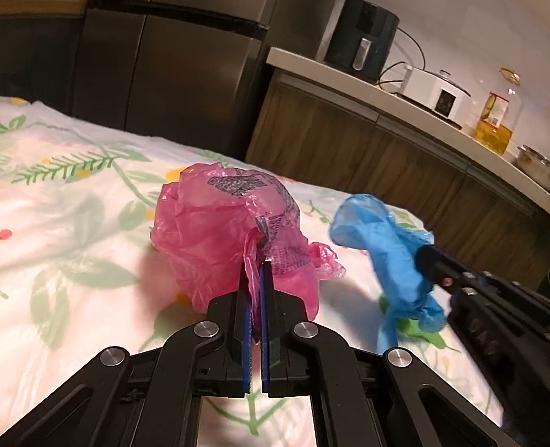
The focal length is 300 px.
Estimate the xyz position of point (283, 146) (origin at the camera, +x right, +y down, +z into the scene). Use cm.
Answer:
(2.6, -22.3, 85.4)

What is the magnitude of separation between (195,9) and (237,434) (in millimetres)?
839

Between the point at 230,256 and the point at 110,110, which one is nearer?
the point at 230,256

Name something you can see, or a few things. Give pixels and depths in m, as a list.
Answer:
- crumpled pink plastic bag (226, 224): 0.130 m
- floral tablecloth (14, 239): 0.150 m

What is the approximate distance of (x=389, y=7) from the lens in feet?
3.197

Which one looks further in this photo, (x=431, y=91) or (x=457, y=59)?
(x=457, y=59)

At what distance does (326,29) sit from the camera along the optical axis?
108.3cm

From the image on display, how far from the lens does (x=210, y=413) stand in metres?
0.129

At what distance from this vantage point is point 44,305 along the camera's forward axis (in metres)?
0.131

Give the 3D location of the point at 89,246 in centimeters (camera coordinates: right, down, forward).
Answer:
(-12.8, 1.8, 18.0)

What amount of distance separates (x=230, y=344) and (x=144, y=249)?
0.144 metres

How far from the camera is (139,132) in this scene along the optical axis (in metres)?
0.836

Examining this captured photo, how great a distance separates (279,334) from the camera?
86 millimetres

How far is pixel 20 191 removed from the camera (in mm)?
184

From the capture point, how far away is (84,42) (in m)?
0.767

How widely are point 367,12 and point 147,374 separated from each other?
45.71 inches

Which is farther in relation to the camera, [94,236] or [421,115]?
[421,115]

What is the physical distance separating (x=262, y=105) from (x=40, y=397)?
0.846 metres
